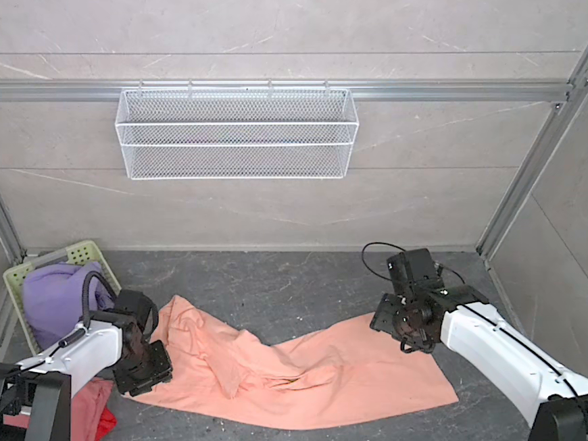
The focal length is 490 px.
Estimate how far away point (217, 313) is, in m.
1.109
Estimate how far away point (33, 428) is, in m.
0.498
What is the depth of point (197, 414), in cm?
95.5
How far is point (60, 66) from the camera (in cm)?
91.1
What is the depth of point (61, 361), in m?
0.560
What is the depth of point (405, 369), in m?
1.019
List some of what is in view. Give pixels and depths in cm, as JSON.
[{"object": "white wire mesh basket", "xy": [165, 140], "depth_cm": 95.3}]
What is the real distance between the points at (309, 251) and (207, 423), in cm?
51.7
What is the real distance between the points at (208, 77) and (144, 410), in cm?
64.6
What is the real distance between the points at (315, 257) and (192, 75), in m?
0.524
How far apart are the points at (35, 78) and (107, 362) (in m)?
0.605
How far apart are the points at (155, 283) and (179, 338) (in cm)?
18.9
